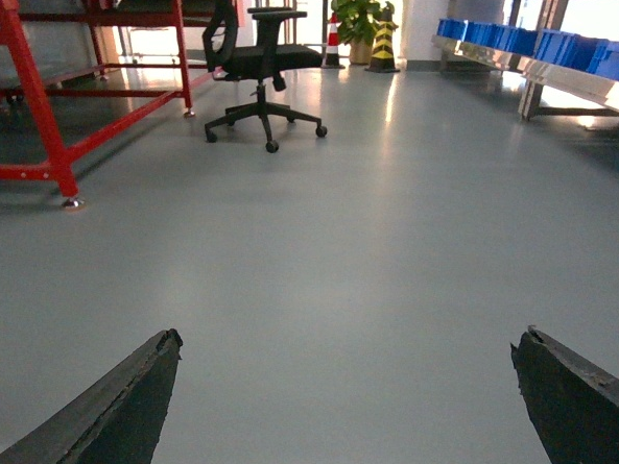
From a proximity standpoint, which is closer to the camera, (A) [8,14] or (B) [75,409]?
(B) [75,409]

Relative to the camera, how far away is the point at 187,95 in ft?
8.694

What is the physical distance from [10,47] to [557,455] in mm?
1608

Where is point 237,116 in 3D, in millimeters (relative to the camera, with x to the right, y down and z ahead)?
(-385, -615, 2244)

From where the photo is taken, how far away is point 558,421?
0.272ft

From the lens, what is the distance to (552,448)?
0.281 feet

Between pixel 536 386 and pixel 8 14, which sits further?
pixel 8 14

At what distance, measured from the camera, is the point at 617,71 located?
69.25 inches

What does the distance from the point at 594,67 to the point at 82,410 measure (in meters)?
2.382

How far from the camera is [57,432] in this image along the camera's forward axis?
67mm

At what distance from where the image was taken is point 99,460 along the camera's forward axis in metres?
0.071

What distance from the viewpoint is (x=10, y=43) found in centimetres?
124.1

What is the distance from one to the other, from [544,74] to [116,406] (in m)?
2.651

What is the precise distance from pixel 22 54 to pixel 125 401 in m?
1.541

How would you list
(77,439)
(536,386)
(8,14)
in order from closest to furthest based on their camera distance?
(77,439) < (536,386) < (8,14)

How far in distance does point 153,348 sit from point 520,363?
0.084 metres

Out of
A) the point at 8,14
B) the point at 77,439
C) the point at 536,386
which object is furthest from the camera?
the point at 8,14

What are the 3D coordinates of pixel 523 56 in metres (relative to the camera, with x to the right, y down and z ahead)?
(1.237, -1.016, 2.461)

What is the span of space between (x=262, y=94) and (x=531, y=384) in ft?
7.642

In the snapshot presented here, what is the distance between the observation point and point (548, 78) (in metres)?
2.190

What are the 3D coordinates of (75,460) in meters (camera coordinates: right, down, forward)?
(-0.037, 0.037, 0.065)

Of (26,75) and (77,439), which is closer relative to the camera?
(77,439)

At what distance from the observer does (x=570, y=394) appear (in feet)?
0.260
